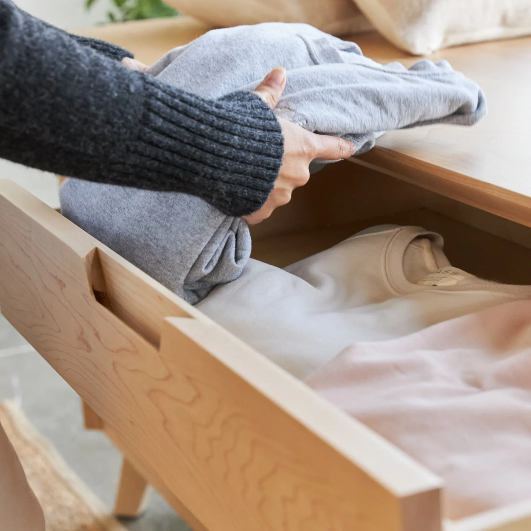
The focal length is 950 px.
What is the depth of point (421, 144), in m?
1.025
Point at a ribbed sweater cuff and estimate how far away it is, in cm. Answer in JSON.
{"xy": [208, 146], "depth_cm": 84.1}
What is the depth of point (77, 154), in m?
0.788
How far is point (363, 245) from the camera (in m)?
1.057
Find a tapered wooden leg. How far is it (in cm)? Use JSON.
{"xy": [130, 492], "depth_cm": 140.3}
